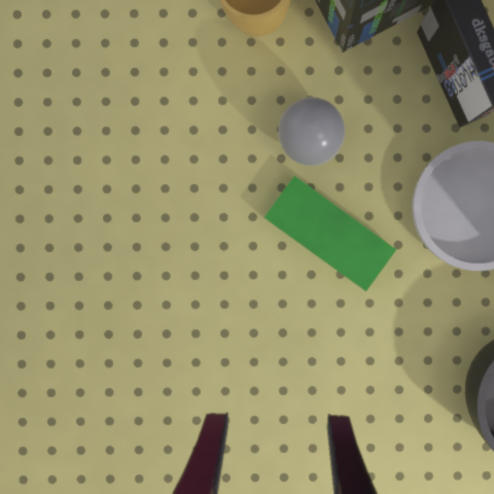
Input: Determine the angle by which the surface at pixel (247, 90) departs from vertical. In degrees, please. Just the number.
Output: 90
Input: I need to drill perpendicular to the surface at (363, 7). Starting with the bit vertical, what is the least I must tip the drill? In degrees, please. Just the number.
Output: 90
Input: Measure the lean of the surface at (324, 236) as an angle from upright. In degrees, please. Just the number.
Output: 90
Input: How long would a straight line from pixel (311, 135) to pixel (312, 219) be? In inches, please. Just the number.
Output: 2
